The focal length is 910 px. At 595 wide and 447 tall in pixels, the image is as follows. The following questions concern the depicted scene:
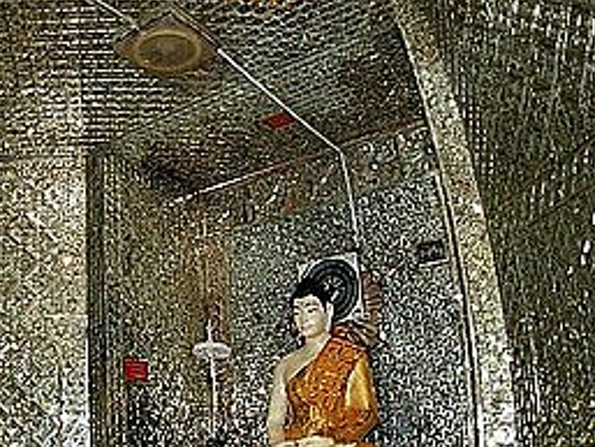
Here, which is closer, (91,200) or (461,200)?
(461,200)

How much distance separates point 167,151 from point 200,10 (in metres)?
1.60

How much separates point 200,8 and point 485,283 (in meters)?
1.77

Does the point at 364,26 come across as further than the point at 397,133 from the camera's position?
No

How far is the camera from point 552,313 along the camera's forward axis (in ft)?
12.7

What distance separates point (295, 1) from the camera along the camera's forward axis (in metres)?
4.24

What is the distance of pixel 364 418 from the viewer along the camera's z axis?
4950mm

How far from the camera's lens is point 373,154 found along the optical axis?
19.0 ft

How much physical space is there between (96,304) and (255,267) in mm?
1257

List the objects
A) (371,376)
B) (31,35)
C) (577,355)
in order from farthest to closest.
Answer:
(371,376) > (31,35) > (577,355)

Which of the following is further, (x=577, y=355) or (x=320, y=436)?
(x=320, y=436)

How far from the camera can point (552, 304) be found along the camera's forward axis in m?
3.87

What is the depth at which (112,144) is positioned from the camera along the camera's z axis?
5526mm

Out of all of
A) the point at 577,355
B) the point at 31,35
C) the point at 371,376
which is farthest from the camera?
the point at 371,376

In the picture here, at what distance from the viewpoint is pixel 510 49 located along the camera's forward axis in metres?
3.92

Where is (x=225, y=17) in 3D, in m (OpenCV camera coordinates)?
(-0.34, -0.95, 4.33)

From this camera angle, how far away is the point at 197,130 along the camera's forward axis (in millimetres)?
5503

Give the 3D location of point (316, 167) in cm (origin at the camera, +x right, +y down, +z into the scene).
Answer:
(11, -35, 604)

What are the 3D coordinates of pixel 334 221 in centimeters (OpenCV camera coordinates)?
(22, -1, 594)

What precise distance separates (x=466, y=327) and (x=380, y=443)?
162 cm

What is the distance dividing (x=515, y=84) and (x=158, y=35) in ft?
5.29

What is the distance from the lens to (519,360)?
4050mm

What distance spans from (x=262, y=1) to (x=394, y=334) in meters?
2.30
